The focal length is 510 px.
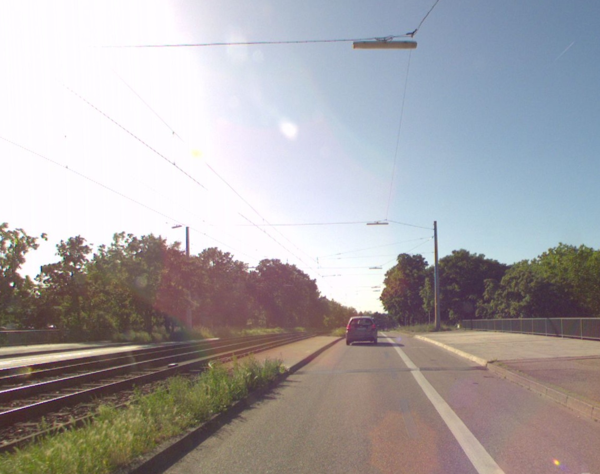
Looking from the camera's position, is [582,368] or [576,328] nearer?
[582,368]

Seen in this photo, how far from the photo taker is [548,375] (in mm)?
10158

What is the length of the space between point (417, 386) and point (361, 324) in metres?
15.5

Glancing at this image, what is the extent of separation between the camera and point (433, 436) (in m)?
5.88

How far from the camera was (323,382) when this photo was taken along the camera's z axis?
11.4 metres

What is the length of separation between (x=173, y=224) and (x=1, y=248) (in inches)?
1401

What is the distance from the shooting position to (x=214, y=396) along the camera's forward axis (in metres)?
8.11

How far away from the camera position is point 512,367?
1173cm

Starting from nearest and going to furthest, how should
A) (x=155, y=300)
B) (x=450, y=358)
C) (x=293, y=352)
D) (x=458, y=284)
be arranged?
(x=450, y=358) → (x=293, y=352) → (x=155, y=300) → (x=458, y=284)

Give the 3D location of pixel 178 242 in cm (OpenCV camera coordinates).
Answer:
(-1047, 70, 4813)

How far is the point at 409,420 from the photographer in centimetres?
698

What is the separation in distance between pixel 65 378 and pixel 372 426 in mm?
7960

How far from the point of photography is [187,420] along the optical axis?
6.58 metres

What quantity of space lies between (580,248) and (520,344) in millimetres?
45730

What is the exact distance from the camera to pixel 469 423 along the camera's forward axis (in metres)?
6.53

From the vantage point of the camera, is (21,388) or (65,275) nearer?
(21,388)

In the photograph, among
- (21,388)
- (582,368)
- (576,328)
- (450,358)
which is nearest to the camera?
(21,388)

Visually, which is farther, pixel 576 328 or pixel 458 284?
pixel 458 284

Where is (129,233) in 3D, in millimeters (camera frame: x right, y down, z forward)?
(-13823, -72, 45576)

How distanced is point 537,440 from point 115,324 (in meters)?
51.1

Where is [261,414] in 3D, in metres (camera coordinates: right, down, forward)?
(-0.58, 2.75, 7.84)

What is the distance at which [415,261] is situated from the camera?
6812 cm

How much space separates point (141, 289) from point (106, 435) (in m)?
37.4
